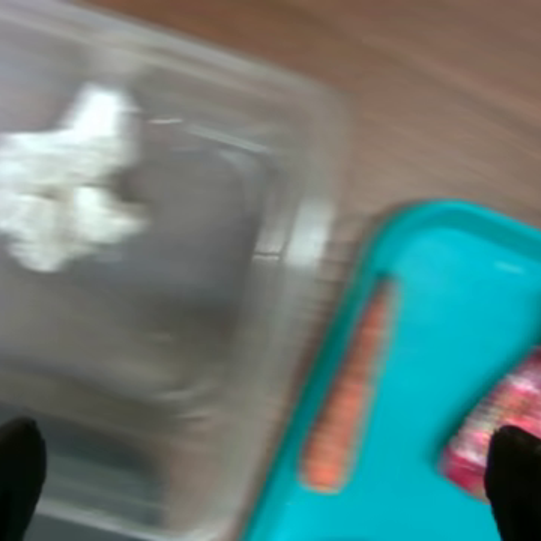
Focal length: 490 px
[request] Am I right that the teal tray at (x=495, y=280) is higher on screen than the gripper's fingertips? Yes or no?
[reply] yes
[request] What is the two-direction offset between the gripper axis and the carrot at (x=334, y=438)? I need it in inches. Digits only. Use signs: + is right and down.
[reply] [1.5, 5.1]
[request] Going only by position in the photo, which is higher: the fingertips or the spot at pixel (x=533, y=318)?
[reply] the spot at pixel (x=533, y=318)
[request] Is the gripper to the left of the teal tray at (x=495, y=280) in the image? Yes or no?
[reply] yes
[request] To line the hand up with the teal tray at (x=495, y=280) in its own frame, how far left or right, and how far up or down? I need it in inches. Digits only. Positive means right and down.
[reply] [5.2, 2.2]
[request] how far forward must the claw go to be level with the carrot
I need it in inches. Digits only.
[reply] 5.2
